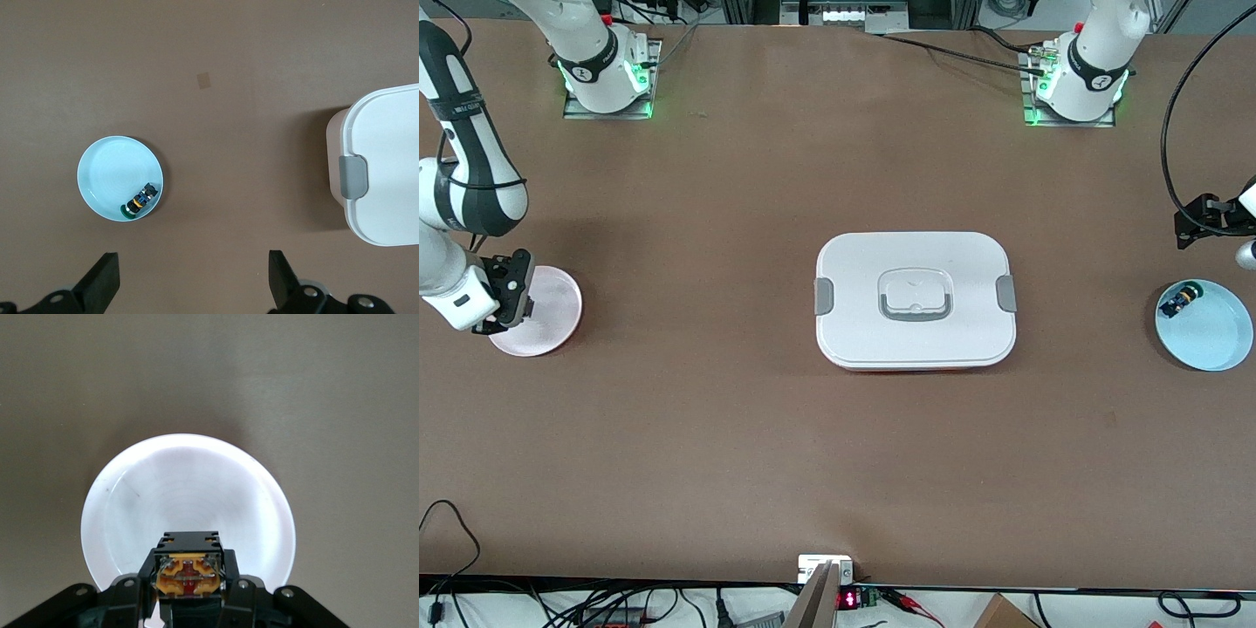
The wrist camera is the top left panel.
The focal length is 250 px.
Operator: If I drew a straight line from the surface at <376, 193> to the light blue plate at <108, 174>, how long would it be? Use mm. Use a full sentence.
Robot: Measured point to point, the surface at <376, 193> and the light blue plate at <108, 174> are 496 millimetres apart.
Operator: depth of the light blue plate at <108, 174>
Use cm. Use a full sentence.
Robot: The camera is separated from the light blue plate at <108, 174> by 54.6 centimetres.
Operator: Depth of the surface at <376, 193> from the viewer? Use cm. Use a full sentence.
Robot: Measured from the camera, the surface at <376, 193> is 36.4 centimetres away.
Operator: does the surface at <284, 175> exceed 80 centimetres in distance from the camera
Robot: No
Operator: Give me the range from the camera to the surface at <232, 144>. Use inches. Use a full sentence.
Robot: The surface at <232, 144> appears at a camera distance of 20.5 inches.
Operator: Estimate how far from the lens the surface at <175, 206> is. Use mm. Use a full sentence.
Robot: The surface at <175, 206> appears at a camera distance of 550 millimetres.
